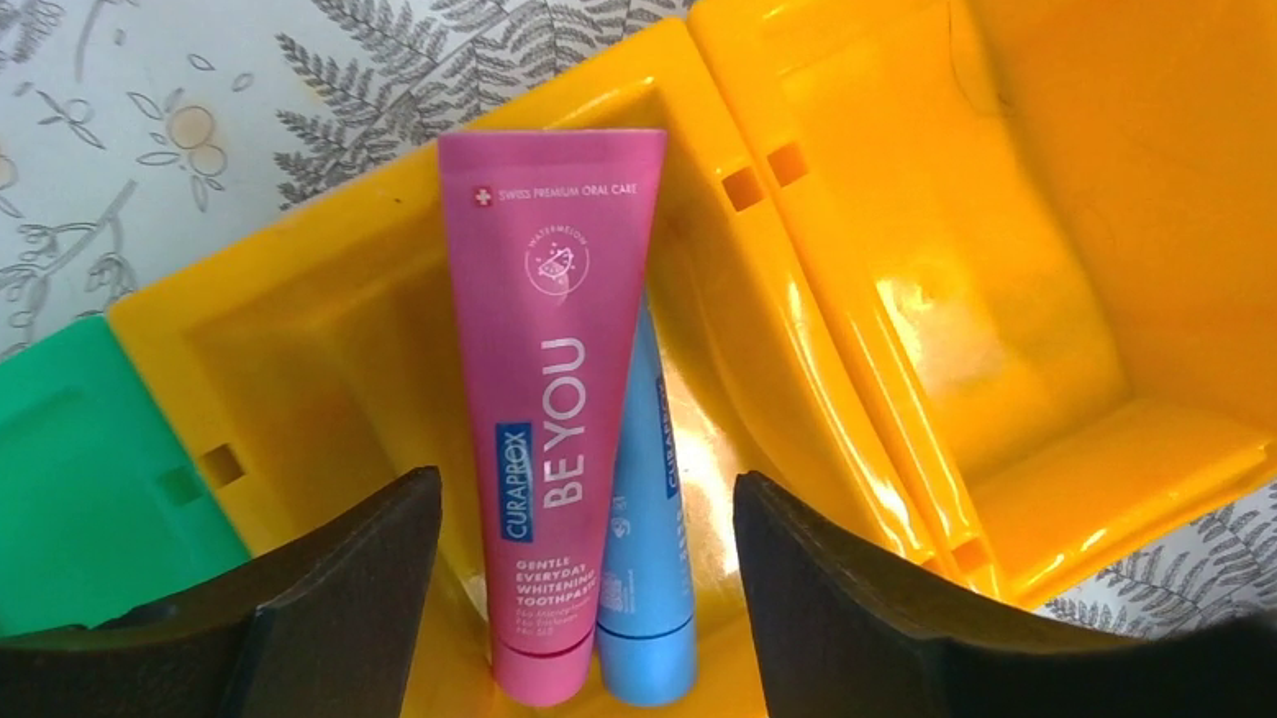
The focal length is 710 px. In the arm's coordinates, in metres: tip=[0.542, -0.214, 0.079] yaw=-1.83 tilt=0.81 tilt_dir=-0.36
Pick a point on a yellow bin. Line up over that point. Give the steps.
Yellow bin: at (1022, 143)
Spot straight below the gripper: (584, 470)
Offset right in the picture ~ 0.139 m
Offset up in the picture ~ 0.091 m
Picture right, in the arm's axes = (cos(yaw), sin(yaw)) = (cos(-1.83), sin(-1.83)) = (-0.256, -0.967)
Picture up, in the arm's axes = (-sin(yaw), cos(yaw)) = (0.967, -0.256)
Move = offset right * picture right + offset up * picture up = 0.139 * (-0.256, -0.967) + 0.091 * (0.967, -0.256) = (0.052, -0.158) m
Target = tip + move = (0.542, -0.214) + (0.052, -0.158) = (0.594, -0.372) m
Distance to move = sqrt(0.052**2 + (-0.158)**2) = 0.166 m
Lined up before moving (within 0.02 m)? 0.166 >= 0.02, so no
